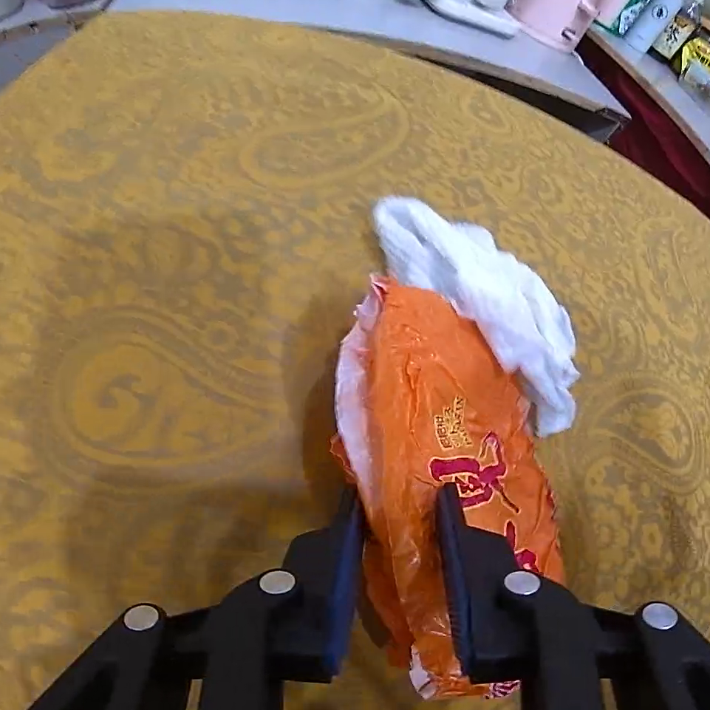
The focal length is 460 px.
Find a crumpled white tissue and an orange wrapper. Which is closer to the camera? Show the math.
Crumpled white tissue: pixel (502, 297), depth ≈ 16.9 cm
Orange wrapper: pixel (457, 459), depth ≈ 13.2 cm
Compare the depths: 13.2 < 16.9
Answer: orange wrapper
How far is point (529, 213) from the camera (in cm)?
25.6
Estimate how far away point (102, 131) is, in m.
0.180
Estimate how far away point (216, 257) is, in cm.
17.3
